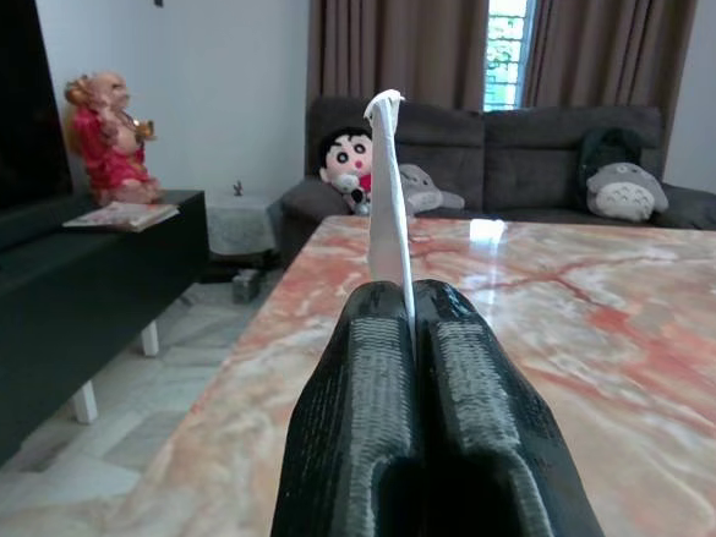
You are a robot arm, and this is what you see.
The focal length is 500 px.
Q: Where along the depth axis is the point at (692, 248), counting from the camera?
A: Approximately 761 millimeters.
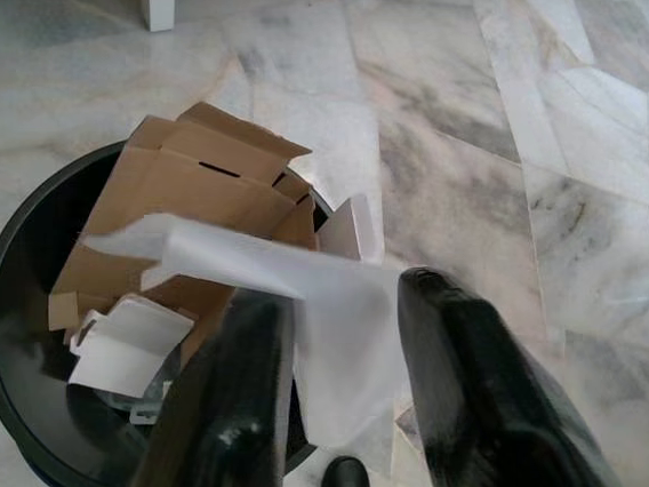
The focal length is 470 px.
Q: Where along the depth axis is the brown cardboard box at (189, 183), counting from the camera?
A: Approximately 363 millimeters.
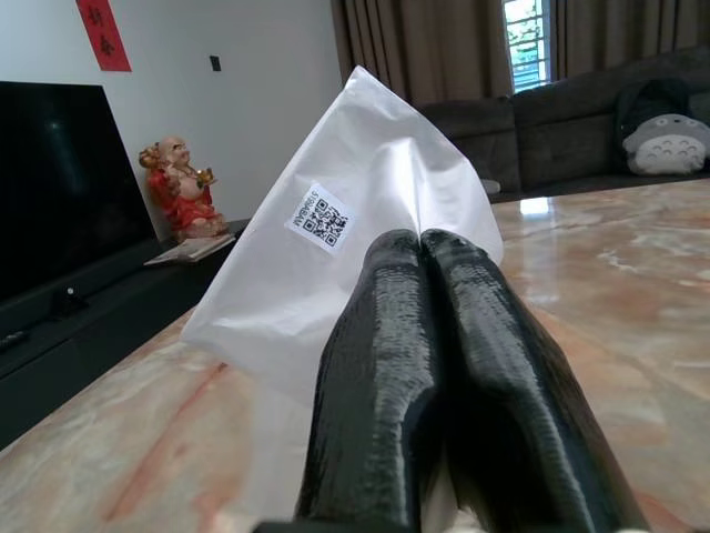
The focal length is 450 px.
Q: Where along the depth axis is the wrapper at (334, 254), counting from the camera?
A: Approximately 124 millimeters.
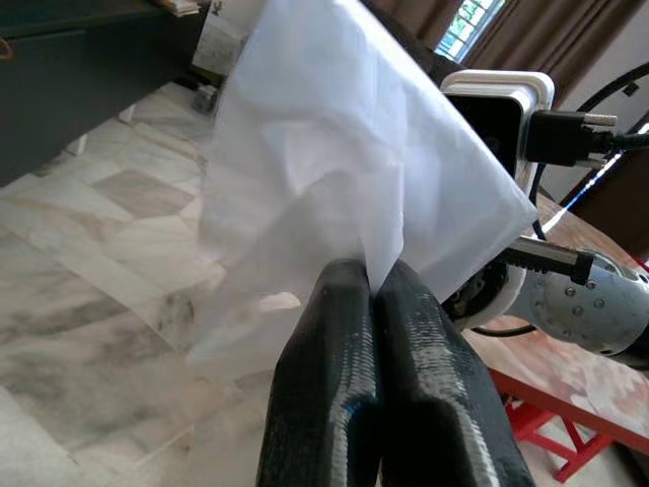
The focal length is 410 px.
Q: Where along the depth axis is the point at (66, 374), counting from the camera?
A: Approximately 861 millimeters.
